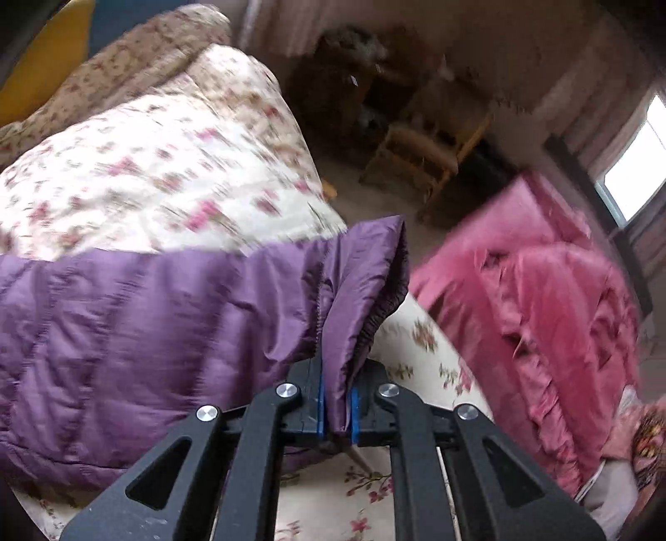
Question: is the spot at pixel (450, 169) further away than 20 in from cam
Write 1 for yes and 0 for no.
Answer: 1

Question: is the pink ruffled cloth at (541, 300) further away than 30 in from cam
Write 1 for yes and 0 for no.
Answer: 0

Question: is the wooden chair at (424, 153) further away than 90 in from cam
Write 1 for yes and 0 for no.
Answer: 0

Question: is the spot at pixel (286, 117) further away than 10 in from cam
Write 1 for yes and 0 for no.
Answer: 1

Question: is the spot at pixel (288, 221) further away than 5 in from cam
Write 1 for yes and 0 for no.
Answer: 1

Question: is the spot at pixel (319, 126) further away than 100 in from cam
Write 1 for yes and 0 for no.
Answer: 0

